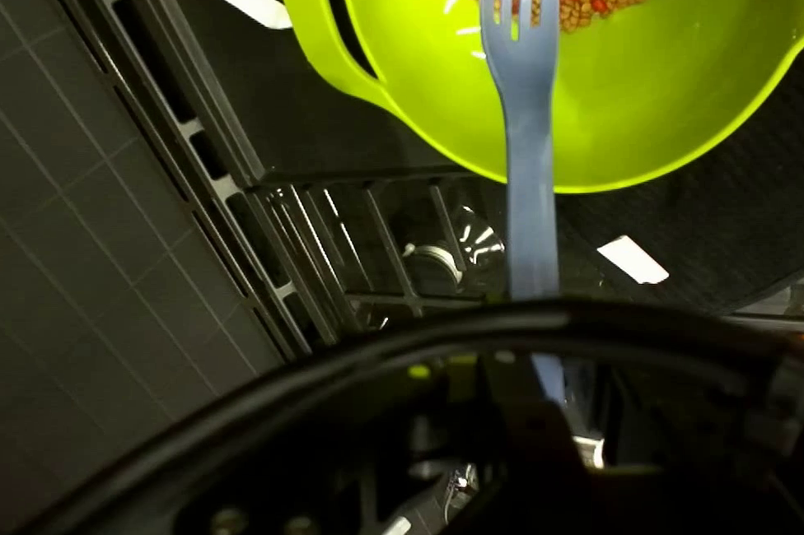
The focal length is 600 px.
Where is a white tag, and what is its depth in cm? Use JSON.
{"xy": [621, 251], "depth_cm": 39.7}
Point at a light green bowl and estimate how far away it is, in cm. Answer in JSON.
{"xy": [673, 67], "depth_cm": 28.7}
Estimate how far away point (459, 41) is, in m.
0.327
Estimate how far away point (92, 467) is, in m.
0.503
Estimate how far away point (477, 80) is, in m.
0.326
